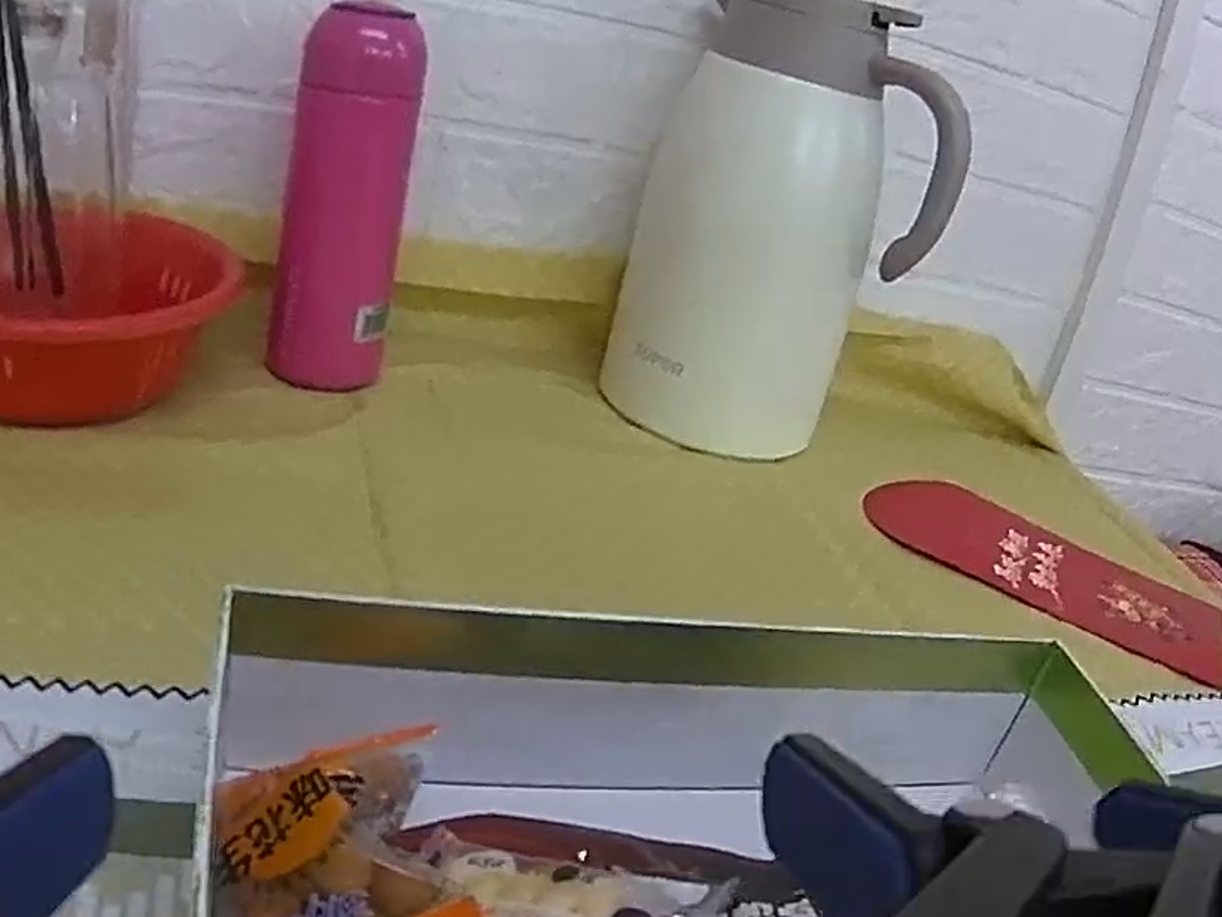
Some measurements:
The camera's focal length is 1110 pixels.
(1) How long would the cylindrical pink flask be if I held it up to a ruler? Reply in plain English.
Solution: I'd guess 20.2 centimeters.
(2) Find the depth of the cream jug. Reply in plain English.
Solution: Its depth is about 56.0 centimeters.
(3) the cylindrical pink flask, width
Reply in plain English.
Solution: Approximately 6.1 centimeters.
(4) Is it the cylindrical pink flask or the box at [644, 728] that's farther from the camera? Reply in plain English.
Solution: Farther: the cylindrical pink flask
(5) I'd like to know the distance between the box at [644, 728] and the cylindrical pink flask at [362, 61]. Reply in plain English.
Solution: approx 34.6 centimeters
